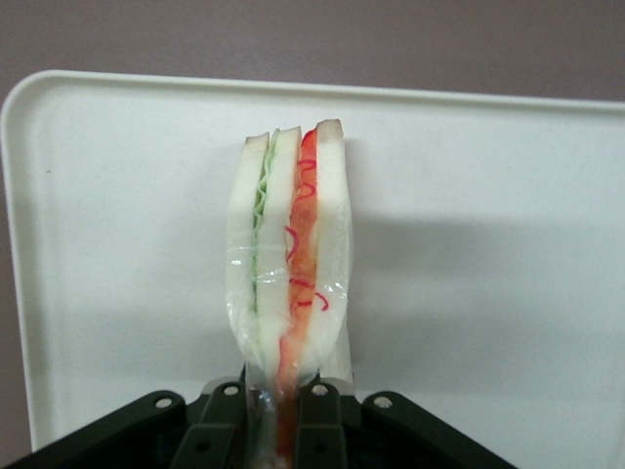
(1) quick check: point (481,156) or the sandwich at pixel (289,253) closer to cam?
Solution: The sandwich at pixel (289,253) sits closer.
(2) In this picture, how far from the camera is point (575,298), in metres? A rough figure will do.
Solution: Approximately 0.22 metres.
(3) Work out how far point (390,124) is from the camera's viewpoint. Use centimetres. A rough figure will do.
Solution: About 20 centimetres from the camera.
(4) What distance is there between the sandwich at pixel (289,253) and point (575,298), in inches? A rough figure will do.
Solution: Straight line: 7 inches.
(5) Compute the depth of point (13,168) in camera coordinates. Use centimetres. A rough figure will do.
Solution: That's 21 centimetres.
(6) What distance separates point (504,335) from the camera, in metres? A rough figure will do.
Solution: Roughly 0.22 metres.
